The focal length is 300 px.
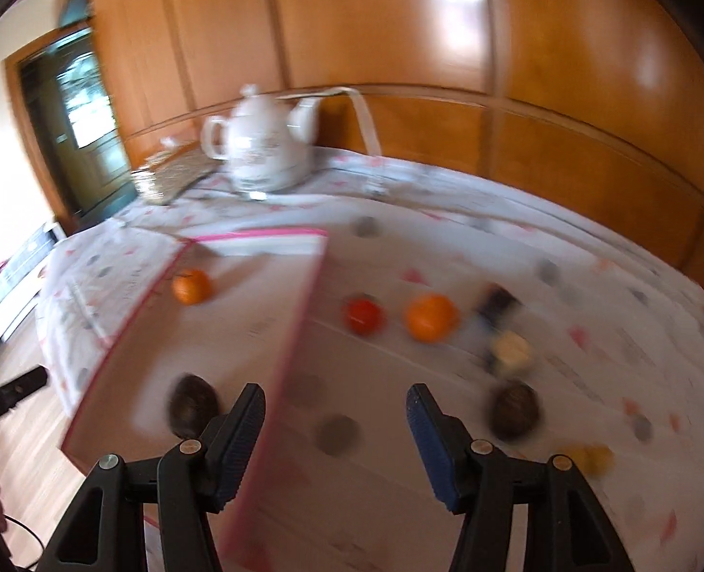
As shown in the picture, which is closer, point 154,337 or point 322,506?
point 322,506

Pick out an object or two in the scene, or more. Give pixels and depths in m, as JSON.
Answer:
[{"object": "pink-rimmed tray", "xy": [294, 321], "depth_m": 0.212}, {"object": "dark fruit", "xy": [193, 403], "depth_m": 0.166}]

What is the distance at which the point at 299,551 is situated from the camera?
0.389 ft

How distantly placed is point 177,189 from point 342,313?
52.9 centimetres

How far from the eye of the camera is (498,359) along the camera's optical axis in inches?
7.58

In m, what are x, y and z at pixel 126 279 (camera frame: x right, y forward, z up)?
(-0.327, 0.340, 0.017)

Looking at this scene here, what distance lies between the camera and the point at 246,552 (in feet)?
0.378

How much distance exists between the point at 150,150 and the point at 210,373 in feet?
3.761

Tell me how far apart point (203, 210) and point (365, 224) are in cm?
29.1

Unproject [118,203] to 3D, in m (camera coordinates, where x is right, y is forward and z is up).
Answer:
(-0.673, 0.639, 0.259)

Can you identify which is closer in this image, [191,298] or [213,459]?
[213,459]

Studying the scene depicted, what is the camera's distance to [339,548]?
120 millimetres

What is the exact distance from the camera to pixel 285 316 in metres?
0.253

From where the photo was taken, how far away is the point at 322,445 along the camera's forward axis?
17.2 cm

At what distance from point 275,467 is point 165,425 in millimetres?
99

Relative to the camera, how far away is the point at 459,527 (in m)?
0.124

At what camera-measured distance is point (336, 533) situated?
128 millimetres

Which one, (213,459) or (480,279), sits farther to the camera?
(480,279)
